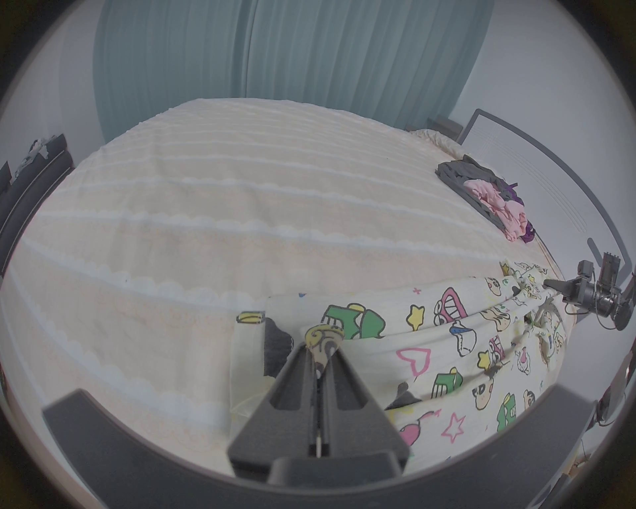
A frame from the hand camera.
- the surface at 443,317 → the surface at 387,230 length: 11.8 centimetres
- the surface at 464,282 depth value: 15.7 centimetres
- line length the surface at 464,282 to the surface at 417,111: 176.8 centimetres
